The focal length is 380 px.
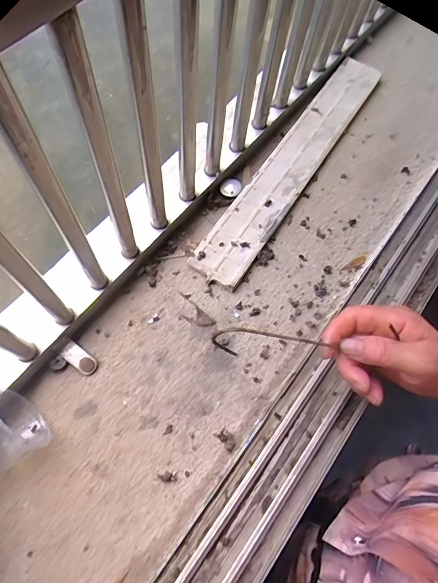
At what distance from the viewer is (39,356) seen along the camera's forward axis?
0.387 metres

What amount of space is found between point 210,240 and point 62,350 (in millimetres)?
205

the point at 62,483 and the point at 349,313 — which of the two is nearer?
the point at 349,313

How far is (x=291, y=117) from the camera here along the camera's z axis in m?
0.538

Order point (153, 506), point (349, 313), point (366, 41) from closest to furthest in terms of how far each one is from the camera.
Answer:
point (349, 313)
point (153, 506)
point (366, 41)

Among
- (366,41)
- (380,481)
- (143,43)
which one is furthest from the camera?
(366,41)

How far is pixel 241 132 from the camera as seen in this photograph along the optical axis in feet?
1.537

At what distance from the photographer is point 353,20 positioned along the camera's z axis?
0.560 m

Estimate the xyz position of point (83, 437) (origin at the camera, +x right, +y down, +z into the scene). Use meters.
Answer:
(-0.131, 0.142, 0.373)

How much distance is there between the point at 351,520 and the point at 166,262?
0.320m

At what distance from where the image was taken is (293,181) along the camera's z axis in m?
0.491

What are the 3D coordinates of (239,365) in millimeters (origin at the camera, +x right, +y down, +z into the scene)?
(22, 78, 409)

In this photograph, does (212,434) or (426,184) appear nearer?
(212,434)

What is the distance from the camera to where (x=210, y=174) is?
47.5 cm

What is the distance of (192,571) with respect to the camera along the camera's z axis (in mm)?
318

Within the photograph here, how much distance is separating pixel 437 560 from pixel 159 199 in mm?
369

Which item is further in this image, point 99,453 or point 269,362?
point 269,362

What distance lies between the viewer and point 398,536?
26.7cm

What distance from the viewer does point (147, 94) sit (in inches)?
11.06

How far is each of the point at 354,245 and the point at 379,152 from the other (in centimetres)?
15.5

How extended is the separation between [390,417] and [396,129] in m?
0.401

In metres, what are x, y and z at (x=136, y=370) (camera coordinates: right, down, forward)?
(-0.087, 0.083, 0.403)

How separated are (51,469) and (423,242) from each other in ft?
1.514
